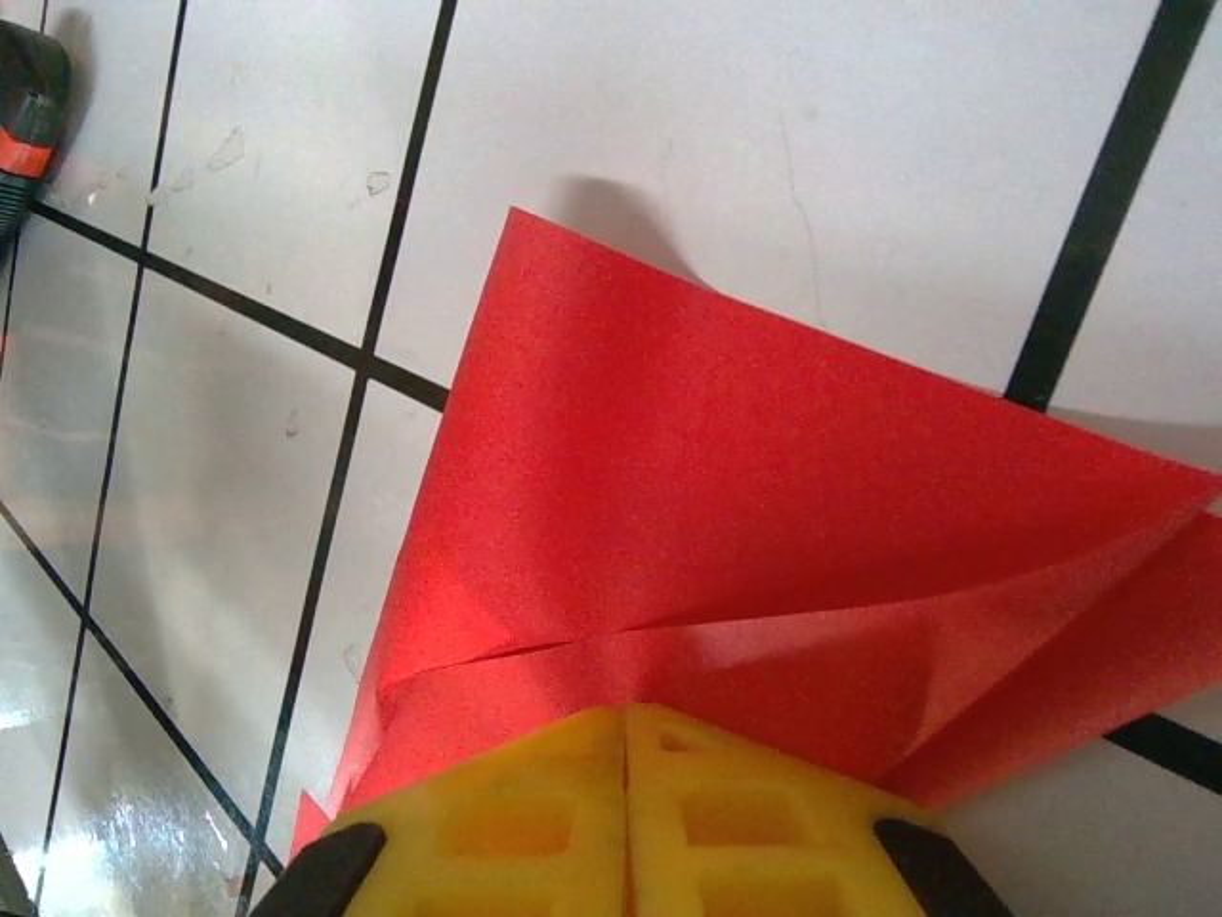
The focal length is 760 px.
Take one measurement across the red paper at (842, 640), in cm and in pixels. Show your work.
Real size ≈ 9.3 cm
Opposite edges: (417, 507), (1113, 725)
Apparent size = √((1113 - 417)² + (725 - 507)²) = 729 px
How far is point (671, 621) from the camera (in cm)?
8.8
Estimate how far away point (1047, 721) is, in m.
0.07
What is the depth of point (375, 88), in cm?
13.1
